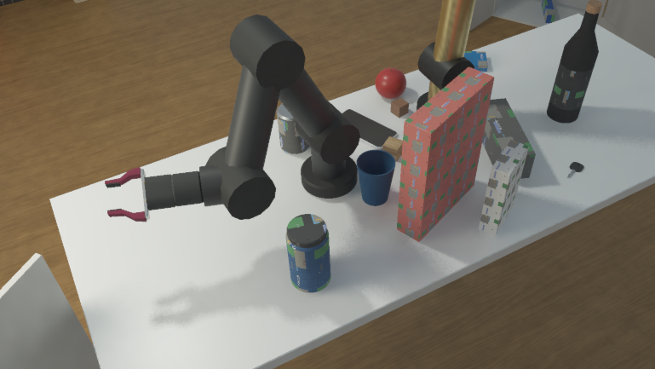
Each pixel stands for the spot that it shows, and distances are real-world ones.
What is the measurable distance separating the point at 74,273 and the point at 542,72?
4.204ft

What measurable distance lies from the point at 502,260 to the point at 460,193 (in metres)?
0.827

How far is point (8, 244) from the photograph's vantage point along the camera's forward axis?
7.211ft

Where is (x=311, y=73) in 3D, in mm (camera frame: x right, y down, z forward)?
(-76, -517, 2896)

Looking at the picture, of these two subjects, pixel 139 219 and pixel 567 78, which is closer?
pixel 139 219

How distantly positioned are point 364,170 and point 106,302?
59.6 centimetres

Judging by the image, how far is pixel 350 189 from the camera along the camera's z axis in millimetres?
1380

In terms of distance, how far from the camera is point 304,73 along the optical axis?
1159 millimetres

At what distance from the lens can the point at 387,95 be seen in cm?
159.8

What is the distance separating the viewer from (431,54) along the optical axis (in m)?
1.461

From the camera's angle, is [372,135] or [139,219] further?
[372,135]

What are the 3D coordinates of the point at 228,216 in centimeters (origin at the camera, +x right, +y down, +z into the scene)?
(-21.6, 6.9, 134.8)

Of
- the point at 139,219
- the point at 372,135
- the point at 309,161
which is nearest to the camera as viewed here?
the point at 139,219

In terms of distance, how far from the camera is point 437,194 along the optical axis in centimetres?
123.4

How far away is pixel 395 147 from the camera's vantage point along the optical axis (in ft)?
4.706

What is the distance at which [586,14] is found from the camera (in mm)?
1366

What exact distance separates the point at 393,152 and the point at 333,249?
30.3 centimetres

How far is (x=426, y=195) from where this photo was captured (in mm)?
1188

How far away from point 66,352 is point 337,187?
0.642m

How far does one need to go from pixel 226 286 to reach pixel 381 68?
1905 millimetres

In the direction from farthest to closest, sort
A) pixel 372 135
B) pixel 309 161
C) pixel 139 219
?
pixel 372 135 > pixel 309 161 > pixel 139 219

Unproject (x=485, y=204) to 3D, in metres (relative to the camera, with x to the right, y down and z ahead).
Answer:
(0.316, 0.041, 1.242)
